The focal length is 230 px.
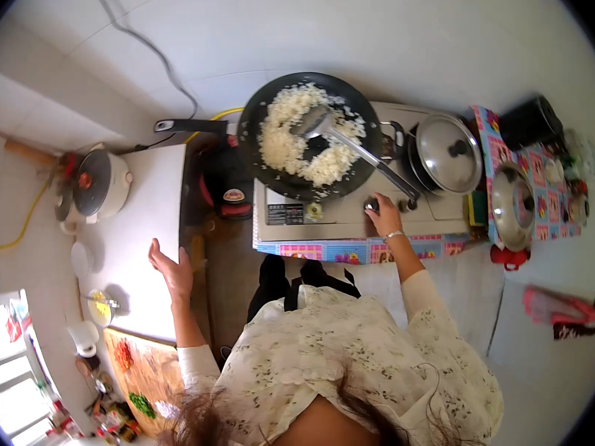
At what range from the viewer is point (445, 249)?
2.372 ft

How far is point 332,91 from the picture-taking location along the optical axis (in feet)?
1.678

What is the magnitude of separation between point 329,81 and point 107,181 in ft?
2.311

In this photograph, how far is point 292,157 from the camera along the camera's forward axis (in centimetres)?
54.7

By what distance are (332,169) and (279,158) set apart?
5.11 inches

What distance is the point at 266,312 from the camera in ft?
1.492

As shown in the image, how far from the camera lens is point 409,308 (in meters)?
0.393

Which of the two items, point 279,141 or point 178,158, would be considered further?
point 178,158

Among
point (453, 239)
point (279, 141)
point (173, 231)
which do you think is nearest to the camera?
point (279, 141)

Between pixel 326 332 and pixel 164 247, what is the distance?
0.594 m

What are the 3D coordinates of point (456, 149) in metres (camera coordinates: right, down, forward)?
(0.441, -0.201, 0.498)

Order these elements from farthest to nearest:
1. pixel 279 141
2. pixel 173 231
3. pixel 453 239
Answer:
pixel 453 239
pixel 173 231
pixel 279 141

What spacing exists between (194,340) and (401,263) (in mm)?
455

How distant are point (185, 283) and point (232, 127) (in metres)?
0.353

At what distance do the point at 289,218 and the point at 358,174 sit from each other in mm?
218

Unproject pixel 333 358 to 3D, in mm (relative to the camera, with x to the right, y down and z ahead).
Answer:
(39, 144, 213)

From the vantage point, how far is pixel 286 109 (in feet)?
1.723

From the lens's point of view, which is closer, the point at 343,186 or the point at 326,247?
the point at 343,186

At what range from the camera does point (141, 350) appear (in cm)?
59.5

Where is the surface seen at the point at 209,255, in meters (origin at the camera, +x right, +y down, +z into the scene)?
(-0.493, 0.183, 1.218)

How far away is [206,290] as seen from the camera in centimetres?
115.8

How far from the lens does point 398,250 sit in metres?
0.468

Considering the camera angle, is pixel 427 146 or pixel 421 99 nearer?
pixel 427 146
